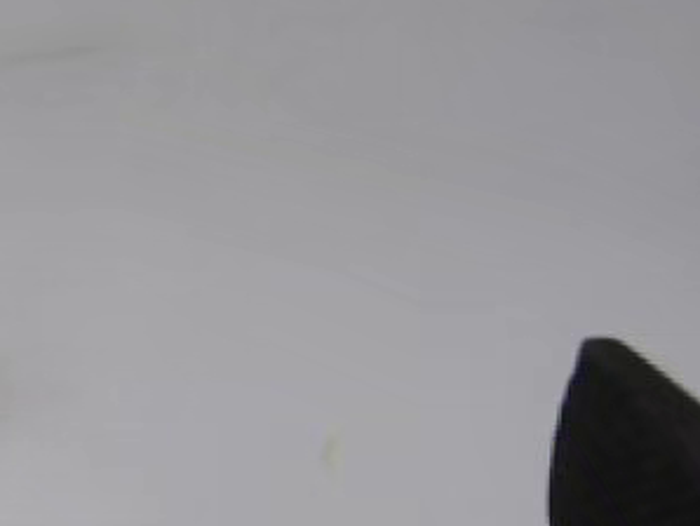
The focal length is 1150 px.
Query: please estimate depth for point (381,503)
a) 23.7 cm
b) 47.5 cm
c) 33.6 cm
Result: c)
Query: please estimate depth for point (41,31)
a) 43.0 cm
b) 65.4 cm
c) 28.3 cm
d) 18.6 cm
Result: a)
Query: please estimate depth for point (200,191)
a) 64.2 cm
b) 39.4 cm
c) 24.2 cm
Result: b)
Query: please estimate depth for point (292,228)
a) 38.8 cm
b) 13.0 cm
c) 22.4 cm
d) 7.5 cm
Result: a)
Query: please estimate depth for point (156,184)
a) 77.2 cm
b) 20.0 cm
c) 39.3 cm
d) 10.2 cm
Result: c)
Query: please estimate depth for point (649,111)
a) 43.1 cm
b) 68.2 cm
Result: a)
